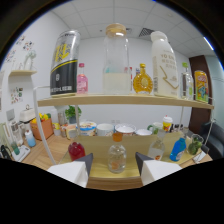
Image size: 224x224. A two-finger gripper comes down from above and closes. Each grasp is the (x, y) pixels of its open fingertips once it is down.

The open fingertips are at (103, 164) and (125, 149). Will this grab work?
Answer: Yes

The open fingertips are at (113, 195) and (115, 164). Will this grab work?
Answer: No

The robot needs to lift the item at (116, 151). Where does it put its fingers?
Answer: [[102, 156], [130, 157]]

